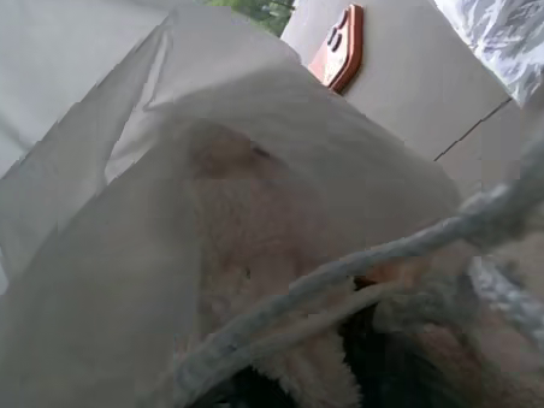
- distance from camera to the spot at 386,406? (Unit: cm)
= 5.8
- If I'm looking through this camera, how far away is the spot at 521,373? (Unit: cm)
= 7.5
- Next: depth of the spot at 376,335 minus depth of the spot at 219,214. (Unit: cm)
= -2.4
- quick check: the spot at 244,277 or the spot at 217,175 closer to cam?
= spot at 244,277
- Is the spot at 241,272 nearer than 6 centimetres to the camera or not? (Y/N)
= N
